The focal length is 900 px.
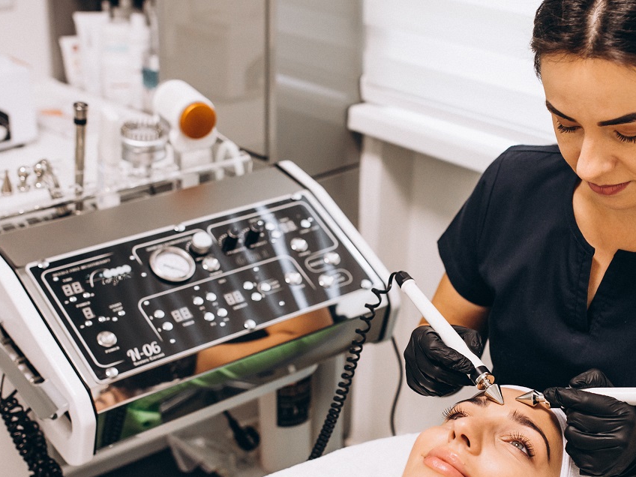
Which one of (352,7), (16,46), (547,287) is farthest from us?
(16,46)

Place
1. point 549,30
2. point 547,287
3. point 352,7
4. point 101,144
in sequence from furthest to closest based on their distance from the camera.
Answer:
point 352,7 → point 101,144 → point 547,287 → point 549,30

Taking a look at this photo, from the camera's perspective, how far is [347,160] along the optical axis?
2149mm

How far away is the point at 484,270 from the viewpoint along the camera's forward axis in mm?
1384

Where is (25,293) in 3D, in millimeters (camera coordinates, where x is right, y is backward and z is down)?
(-415, -1309, 80)

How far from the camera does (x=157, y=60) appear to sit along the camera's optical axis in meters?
2.23

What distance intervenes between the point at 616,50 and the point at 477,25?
0.90 metres

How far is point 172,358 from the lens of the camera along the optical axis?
1.32 metres

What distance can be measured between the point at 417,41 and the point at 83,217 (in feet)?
2.82

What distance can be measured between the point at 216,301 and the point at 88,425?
0.93 ft

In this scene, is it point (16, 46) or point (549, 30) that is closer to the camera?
point (549, 30)

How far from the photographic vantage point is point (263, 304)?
1437 millimetres

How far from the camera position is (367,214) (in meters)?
2.20

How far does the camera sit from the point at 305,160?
2.05m

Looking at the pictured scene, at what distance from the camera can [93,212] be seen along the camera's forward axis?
1.51 meters

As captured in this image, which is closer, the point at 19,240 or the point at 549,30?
the point at 549,30

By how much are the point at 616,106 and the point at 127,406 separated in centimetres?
77

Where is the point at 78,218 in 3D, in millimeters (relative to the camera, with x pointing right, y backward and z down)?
(-384, -1484, -31)

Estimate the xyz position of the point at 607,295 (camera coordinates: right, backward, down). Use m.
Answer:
(0.40, -1.23, 0.08)

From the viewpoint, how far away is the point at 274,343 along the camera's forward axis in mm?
1426

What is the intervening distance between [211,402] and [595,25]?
0.80 metres

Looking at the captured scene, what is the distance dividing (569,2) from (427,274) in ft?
4.05
